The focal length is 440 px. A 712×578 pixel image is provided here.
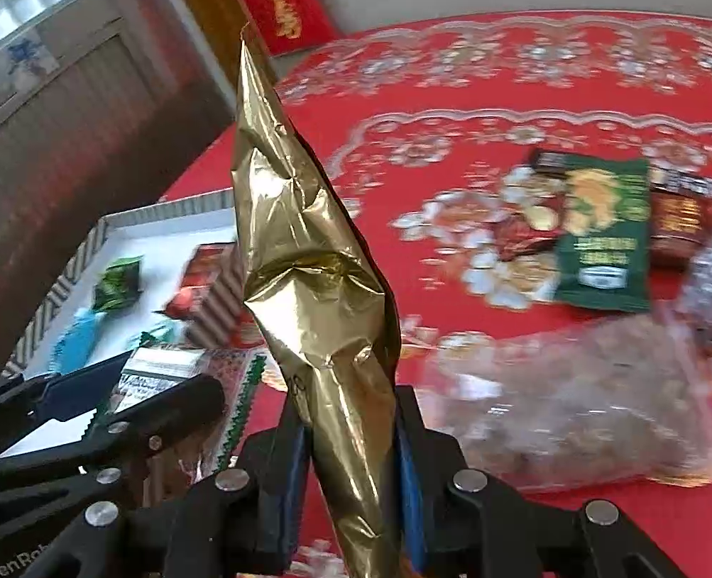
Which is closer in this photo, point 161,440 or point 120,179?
point 161,440

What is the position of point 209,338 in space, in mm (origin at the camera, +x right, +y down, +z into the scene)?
(-89, 30, 253)

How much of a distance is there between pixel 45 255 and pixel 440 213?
0.563 meters

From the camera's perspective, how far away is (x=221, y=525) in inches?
2.56

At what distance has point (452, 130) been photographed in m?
0.341

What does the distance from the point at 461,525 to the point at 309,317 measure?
2.34 inches

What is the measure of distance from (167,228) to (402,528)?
361mm

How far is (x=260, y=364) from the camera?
7.04 inches

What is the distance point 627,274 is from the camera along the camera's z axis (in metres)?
0.181

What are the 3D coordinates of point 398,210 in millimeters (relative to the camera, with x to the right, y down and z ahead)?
(29, -53, 296)

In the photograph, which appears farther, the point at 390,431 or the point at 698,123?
the point at 698,123

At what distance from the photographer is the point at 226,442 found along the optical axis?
0.504ft

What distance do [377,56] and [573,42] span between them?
10.09 inches

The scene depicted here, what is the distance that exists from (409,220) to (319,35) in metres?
0.549

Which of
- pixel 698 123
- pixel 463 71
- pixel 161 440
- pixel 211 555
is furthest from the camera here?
pixel 463 71

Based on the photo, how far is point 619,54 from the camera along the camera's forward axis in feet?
1.133

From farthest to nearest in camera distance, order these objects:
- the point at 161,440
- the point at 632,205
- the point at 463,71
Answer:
the point at 463,71 > the point at 632,205 > the point at 161,440

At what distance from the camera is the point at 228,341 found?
0.888 ft

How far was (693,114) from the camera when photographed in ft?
0.838

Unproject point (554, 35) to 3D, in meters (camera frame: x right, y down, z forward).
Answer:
(0.235, -0.298, 0.414)

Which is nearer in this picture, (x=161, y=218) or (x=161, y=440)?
(x=161, y=440)

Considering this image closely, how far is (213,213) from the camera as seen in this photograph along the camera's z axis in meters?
0.345

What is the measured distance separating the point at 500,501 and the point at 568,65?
0.430 meters
